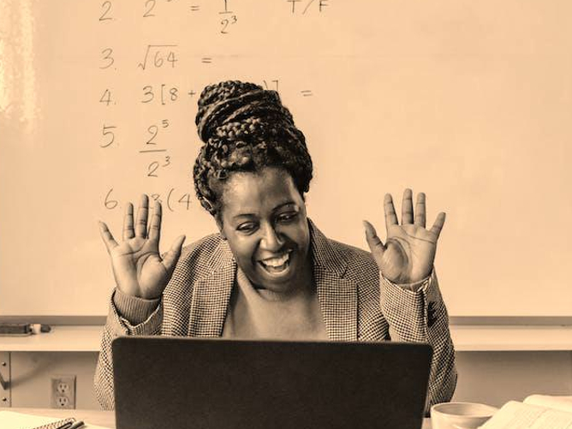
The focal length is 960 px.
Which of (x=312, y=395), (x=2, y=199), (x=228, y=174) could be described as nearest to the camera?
(x=312, y=395)

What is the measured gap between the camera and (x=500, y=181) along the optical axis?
262cm

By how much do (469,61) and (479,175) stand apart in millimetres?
306

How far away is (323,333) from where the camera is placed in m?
1.81

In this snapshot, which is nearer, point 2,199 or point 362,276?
point 362,276

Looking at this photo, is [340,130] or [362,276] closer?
[362,276]

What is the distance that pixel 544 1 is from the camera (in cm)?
262

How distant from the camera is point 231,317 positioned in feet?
6.08

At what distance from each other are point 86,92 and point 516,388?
4.67 ft

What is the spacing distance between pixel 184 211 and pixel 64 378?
57cm

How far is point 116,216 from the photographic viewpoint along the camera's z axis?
8.50ft

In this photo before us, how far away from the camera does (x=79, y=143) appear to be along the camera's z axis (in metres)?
2.58

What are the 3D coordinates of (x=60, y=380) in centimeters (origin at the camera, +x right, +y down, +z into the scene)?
(-62, 46, 261)

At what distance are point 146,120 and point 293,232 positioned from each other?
954mm

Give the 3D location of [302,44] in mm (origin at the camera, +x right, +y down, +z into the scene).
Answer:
(44, -457, 2599)

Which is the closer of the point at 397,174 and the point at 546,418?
the point at 546,418

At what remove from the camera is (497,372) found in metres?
2.66

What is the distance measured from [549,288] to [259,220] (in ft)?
3.88

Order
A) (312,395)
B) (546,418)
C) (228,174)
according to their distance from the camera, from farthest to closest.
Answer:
(228,174)
(546,418)
(312,395)

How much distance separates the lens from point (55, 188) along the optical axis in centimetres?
258

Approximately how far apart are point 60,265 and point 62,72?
52 centimetres

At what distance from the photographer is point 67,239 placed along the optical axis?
2586 mm

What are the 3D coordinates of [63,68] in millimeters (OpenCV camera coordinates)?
(-601, -396, 2578)
